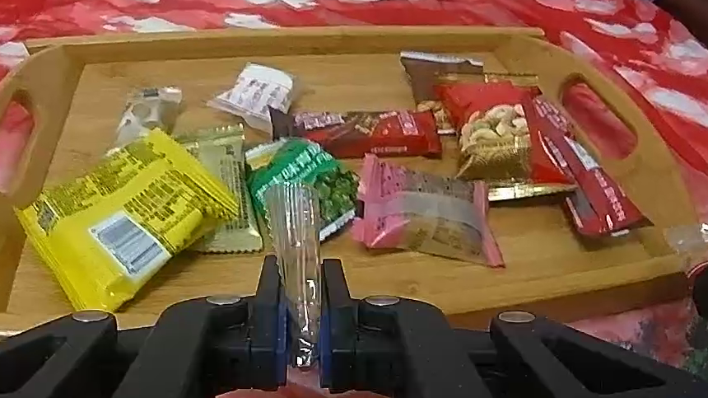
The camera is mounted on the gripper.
If you measured both the yellow pack and the thin snack packet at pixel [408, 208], which would turn out narrower?
The thin snack packet.
Picture-wise, is the yellow pack up or down from the wooden tray at pixel [74, 85]?
Down.
which way does the wooden tray at pixel [74, 85] move in the image to get to the thin snack packet, up or down?
Down.
If the thin snack packet stays put, does the wooden tray at pixel [74, 85] need a nudge closer to the camera or farther from the camera to meet it?
Closer.
Direction check: does moving the thin snack packet to the wooden tray at pixel [74, 85] mean going left or right in the image?
Left.
If the robot picked up the yellow pack and set it down at the wooden tray at pixel [74, 85], would the object move farther from the camera or closer to the camera?
Farther.
